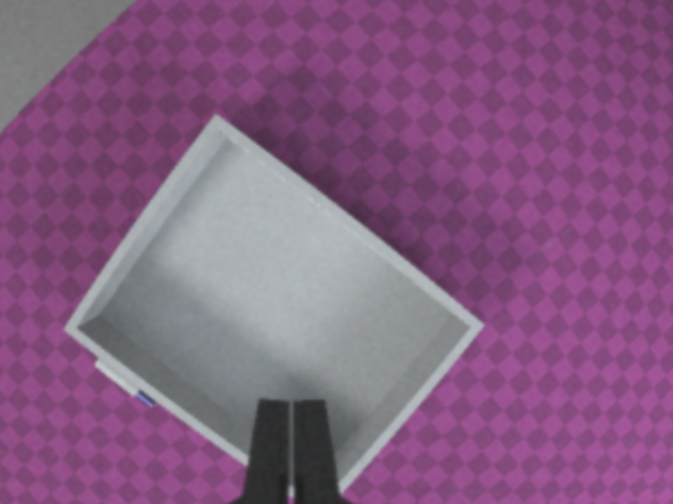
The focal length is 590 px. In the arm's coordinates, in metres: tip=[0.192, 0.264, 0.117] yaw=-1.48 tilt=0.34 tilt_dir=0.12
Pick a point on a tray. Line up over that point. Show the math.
Tray: at (269, 307)
Where the gripper would land: (294, 306)
Gap right in the image ≈ -0.015 m
Gap up in the image ≈ -0.002 m
Image right, in the arm's axes = (cos(yaw), sin(yaw)) = (cos(-1.48), sin(-1.48)) = (0.091, -0.996)
Image up, in the arm's axes = (-sin(yaw), cos(yaw)) = (0.996, 0.091)
Move = gap right × image right + gap up × image up = -0.015 × (0.091, -0.996) + (-0.002) × (0.996, 0.091) = (-0.003, 0.015) m
New position = tip + move = (0.192, 0.264) + (-0.003, 0.015) = (0.189, 0.279) m
Distance to move = √((-0.003)² + 0.015²) = 0.015 m
Already lined up (within 0.02 m)? 0.015 < 0.02, so yes
